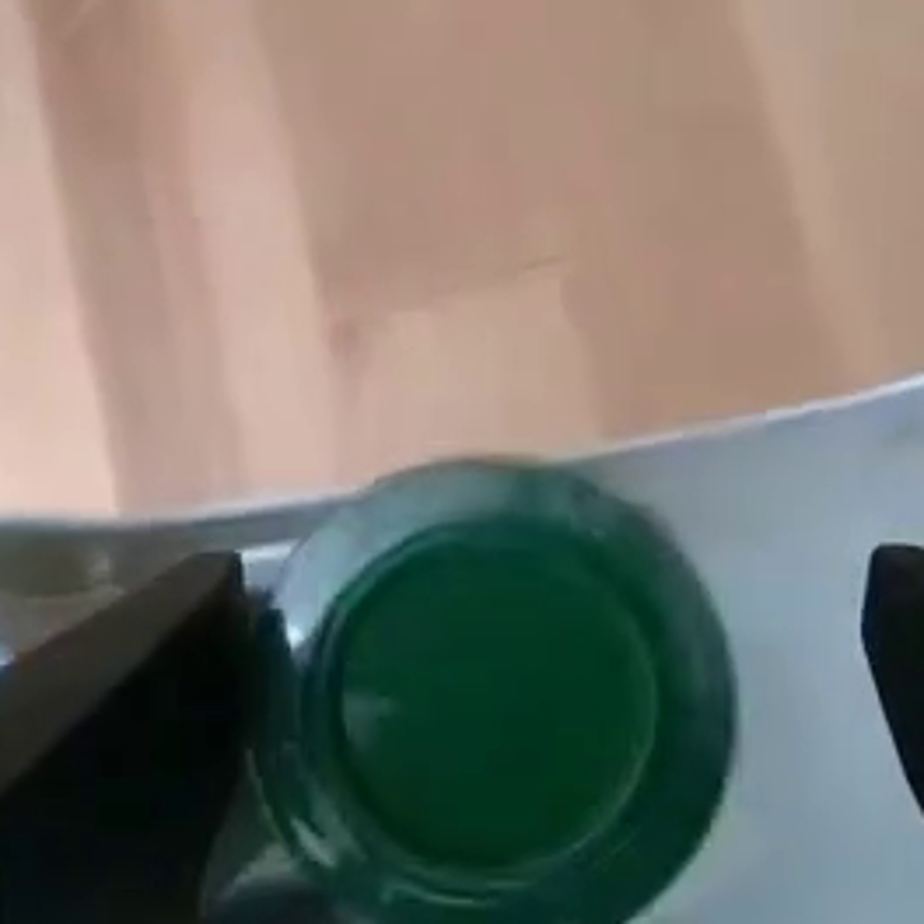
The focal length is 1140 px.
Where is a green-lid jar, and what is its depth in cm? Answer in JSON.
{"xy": [495, 698], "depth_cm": 9.6}
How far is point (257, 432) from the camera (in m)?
0.22
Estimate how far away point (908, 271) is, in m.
0.22
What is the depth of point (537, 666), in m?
0.10
